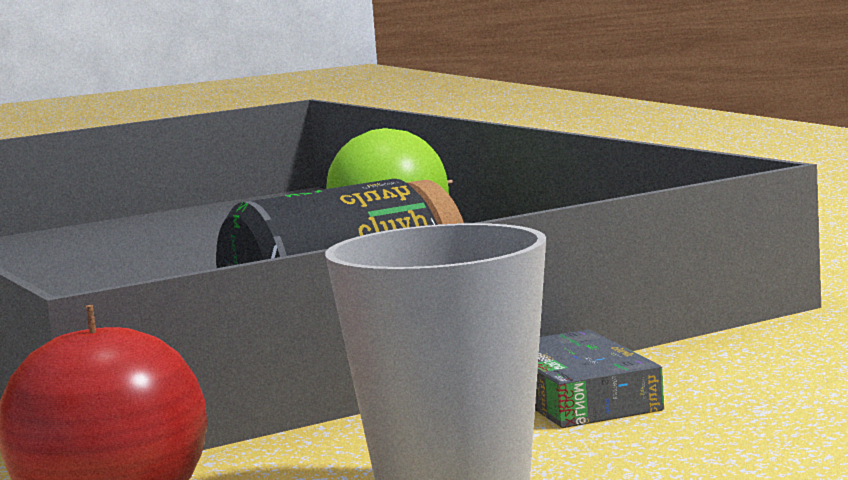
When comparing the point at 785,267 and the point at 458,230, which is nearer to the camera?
the point at 458,230

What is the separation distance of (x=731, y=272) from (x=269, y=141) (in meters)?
0.596

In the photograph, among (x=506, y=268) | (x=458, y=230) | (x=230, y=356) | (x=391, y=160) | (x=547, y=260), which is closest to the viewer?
(x=506, y=268)

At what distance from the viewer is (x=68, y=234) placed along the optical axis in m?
1.235

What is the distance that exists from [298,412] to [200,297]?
7.0 centimetres

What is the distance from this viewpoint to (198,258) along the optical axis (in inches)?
43.46

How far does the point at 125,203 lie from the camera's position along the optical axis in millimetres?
1293

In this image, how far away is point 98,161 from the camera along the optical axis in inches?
50.31

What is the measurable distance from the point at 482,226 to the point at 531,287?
5.6 centimetres

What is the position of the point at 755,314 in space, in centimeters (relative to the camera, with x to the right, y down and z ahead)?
(16.7, 3.7, 83.7)

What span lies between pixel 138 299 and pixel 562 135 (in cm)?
42.3

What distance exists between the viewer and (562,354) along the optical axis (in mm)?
729

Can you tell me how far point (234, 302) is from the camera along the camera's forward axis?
27.47 inches

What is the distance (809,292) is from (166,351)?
1.238 feet

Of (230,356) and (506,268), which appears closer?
(506,268)

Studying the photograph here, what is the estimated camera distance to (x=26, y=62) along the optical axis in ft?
7.859

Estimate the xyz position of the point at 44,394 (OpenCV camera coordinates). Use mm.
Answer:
(-135, 55, 590)

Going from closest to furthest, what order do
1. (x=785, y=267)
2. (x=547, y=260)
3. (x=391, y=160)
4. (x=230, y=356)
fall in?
1. (x=230, y=356)
2. (x=547, y=260)
3. (x=785, y=267)
4. (x=391, y=160)

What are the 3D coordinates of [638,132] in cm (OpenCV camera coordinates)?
(20.3, -10.2, 157.4)

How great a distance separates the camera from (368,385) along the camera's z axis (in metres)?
0.593

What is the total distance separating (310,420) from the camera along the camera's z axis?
0.722 m

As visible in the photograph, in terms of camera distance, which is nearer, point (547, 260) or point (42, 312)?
point (42, 312)

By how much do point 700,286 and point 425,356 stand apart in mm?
278
